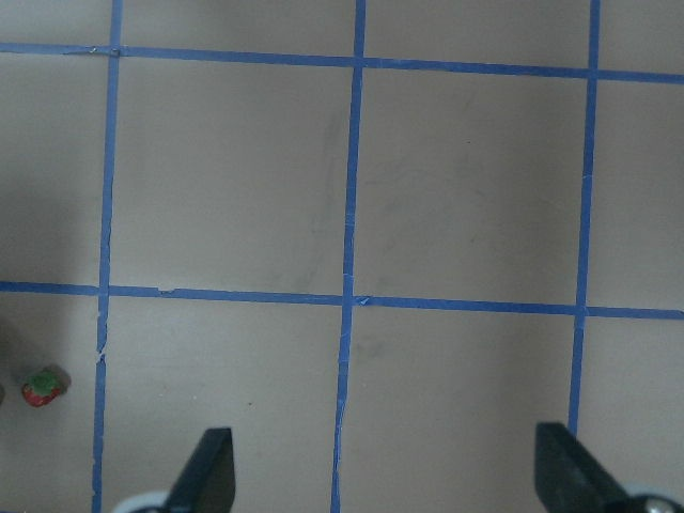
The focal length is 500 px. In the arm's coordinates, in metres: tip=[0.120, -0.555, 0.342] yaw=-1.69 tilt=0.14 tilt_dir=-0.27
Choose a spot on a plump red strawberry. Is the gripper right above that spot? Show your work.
Plump red strawberry: pixel (44, 385)
Spot straight below the gripper: (352, 328)
Offset right in the image ≈ -0.301 m
Offset up in the image ≈ -0.047 m
Image right, in the arm's axes = (cos(yaw), sin(yaw)) = (cos(-1.69), sin(-1.69)) = (-0.119, -0.993)
Image up, in the arm's axes = (-sin(yaw), cos(yaw)) = (0.993, -0.119)
Move = offset right × image right + offset up × image up = -0.301 × (-0.119, -0.993) + (-0.047) × (0.993, -0.119) = (-0.011, 0.304) m
Goal = tip + move = (0.120, -0.555) + (-0.011, 0.304) = (0.109, -0.251) m
Length of the move = √((-0.011)² + 0.304²) = 0.304 m
Lined up (within 0.02 m)? 0.304 ≥ 0.02, so no
